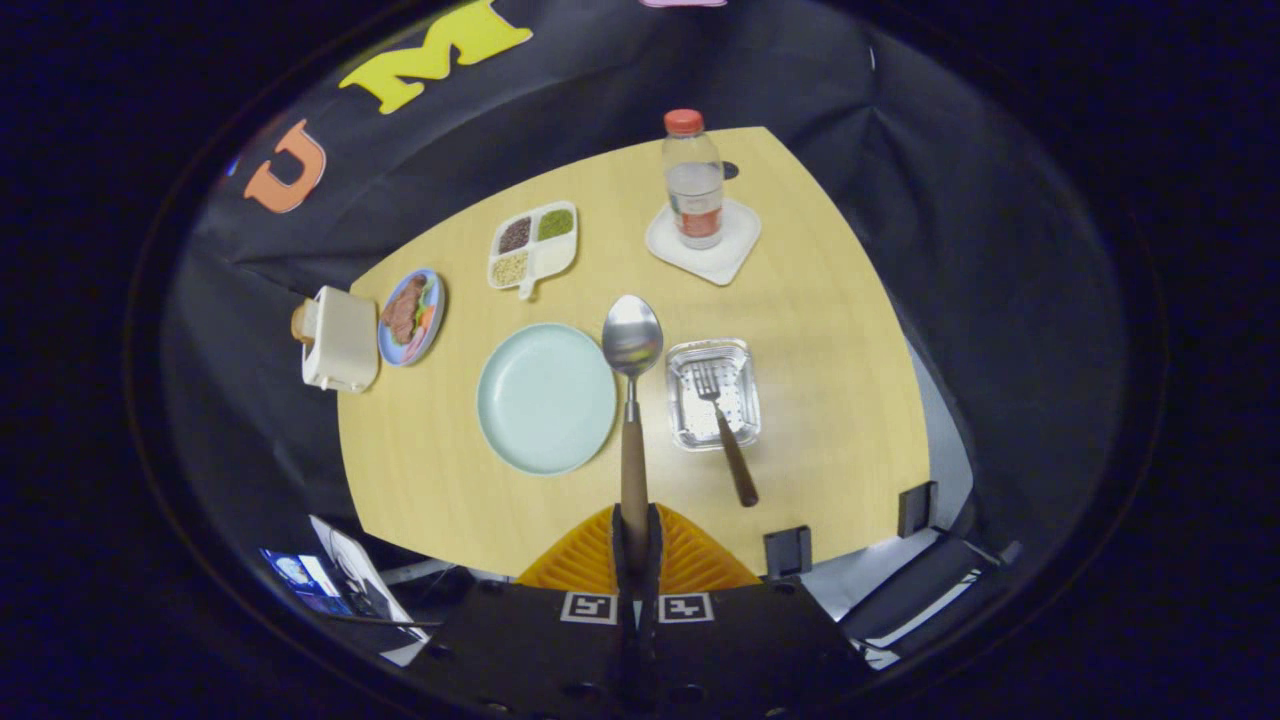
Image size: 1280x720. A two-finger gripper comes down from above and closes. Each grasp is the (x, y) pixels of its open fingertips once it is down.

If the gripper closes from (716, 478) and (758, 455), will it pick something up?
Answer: Yes

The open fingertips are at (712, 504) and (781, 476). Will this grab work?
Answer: Yes

